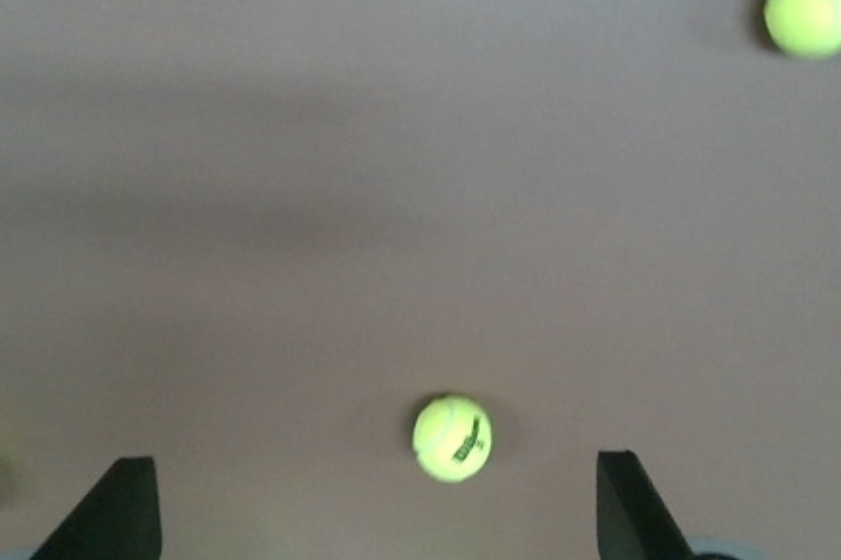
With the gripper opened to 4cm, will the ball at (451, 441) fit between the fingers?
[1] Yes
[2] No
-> [2] No
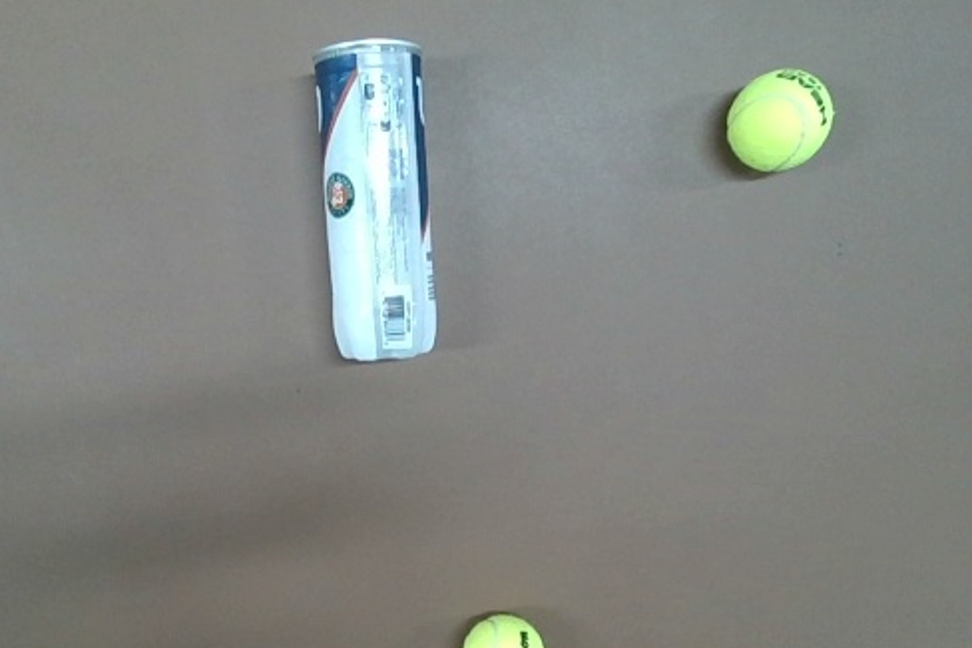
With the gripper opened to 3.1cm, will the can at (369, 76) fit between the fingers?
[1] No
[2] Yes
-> [1] No
